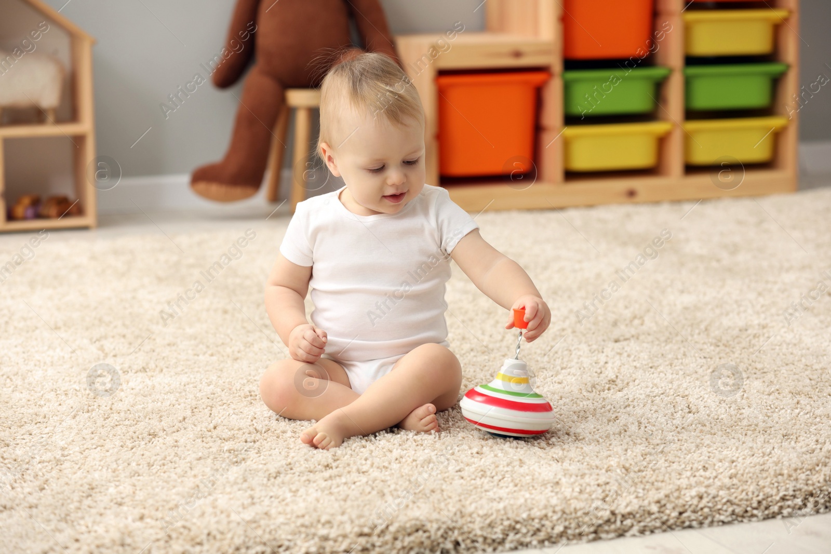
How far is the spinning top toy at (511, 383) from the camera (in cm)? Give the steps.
Edge pixels: (514, 309), (513, 436)
True size ≈ 19.0 cm
Apparent size = √((514 − 513)² + (436 − 309)²) = 127 px
Focal length ≈ 2450 px
Distance from the camera = focal length × true size ÷ apparent size = 2450 × 19.0 ÷ 127 = 366.5 cm
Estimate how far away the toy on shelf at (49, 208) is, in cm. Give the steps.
Edge pixels: (10, 208), (80, 204)
True size ≈ 17.5 cm
Apparent size = √((80 − 10)² + (208 − 204)²) = 70 px
Distance from the camera = focal length × true size ÷ apparent size = 2450 × 17.5 ÷ 70 = 612.5 cm
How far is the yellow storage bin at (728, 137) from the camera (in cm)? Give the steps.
Edge pixels: (683, 127), (787, 122)
True size ≈ 26.8 cm
Apparent size = √((787 − 683)² + (127 − 122)²) = 104 px
Distance from the camera = focal length × true size ÷ apparent size = 2450 × 26.8 ÷ 104 = 631.3 cm
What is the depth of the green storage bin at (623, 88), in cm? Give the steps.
Edge pixels: (563, 77), (669, 73)
True size ≈ 27.1 cm
Apparent size = √((669 − 563)² + (77 − 73)²) = 106 px
Distance from the camera = focal length × true size ÷ apparent size = 2450 × 27.1 ÷ 106 = 626.4 cm
